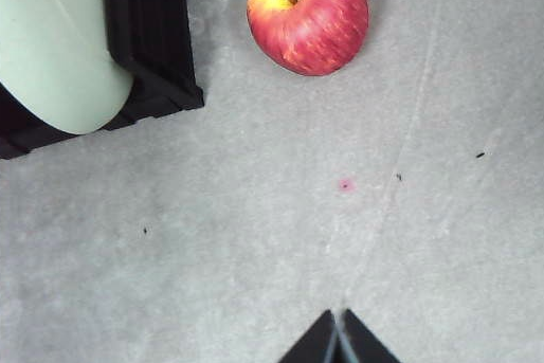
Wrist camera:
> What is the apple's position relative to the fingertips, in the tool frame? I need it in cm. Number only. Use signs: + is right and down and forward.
-2, -8, 18
